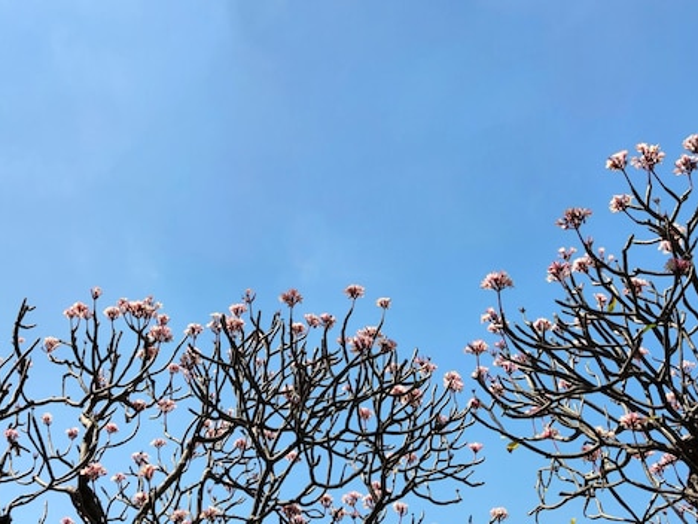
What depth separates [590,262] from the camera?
5613mm

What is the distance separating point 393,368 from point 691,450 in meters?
3.21

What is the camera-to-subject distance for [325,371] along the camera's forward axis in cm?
730

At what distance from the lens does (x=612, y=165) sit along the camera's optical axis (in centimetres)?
527

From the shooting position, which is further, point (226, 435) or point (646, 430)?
point (226, 435)

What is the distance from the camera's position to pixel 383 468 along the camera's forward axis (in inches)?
289

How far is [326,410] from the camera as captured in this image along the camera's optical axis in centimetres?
702

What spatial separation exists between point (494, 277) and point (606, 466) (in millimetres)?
1928

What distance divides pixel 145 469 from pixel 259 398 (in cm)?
213

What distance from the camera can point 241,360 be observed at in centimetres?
686

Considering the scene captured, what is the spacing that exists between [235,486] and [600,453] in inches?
141

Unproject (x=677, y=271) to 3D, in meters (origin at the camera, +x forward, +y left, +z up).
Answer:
(4.94, -2.30, -0.07)

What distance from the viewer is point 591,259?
205 inches

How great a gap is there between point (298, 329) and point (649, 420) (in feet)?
12.7

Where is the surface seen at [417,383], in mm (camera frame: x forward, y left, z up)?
(7376, -724, -1291)

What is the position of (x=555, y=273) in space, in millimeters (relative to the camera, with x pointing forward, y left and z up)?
(5527, -1632, -89)

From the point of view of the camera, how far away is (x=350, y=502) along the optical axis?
31.3 ft

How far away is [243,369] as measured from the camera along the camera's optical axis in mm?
6820

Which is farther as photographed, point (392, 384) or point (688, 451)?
point (392, 384)

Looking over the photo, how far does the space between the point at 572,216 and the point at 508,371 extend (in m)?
1.88
